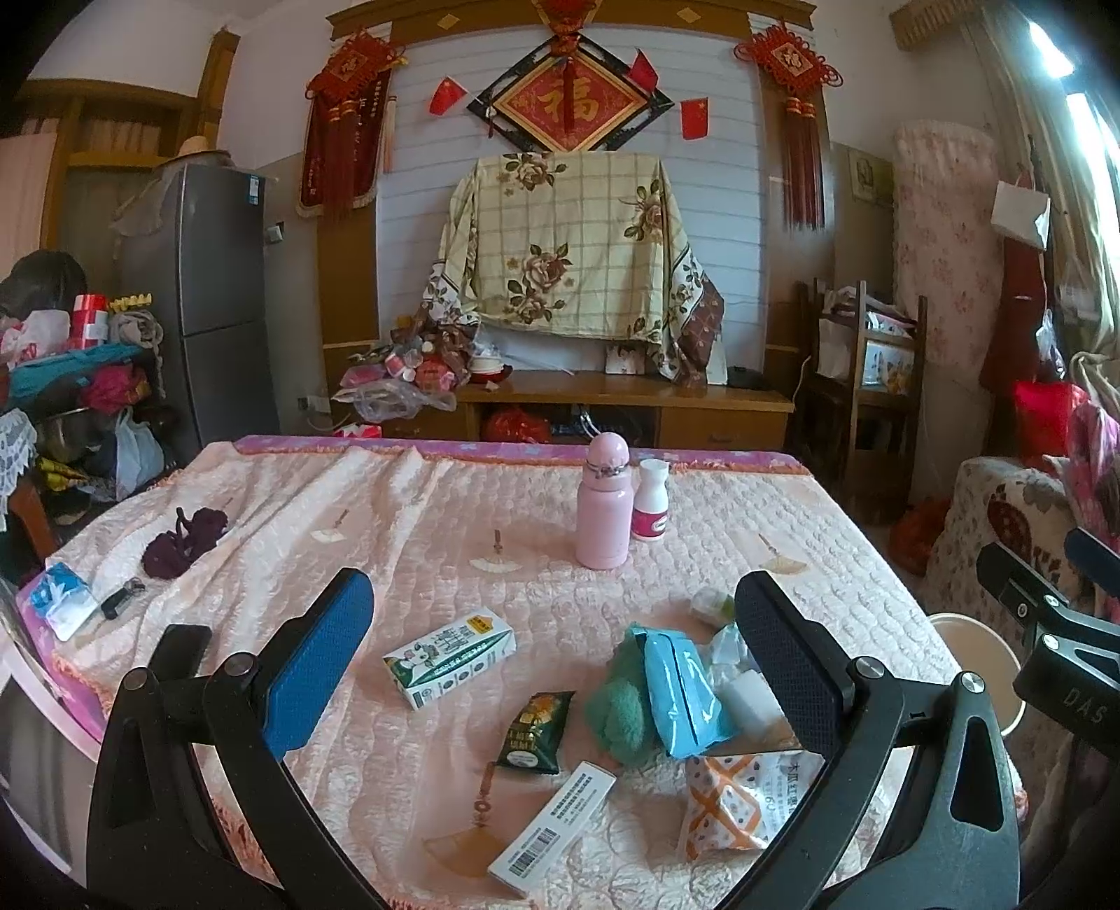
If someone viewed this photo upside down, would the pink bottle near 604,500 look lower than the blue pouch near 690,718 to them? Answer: yes
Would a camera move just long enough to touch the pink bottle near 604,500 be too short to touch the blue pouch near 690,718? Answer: no
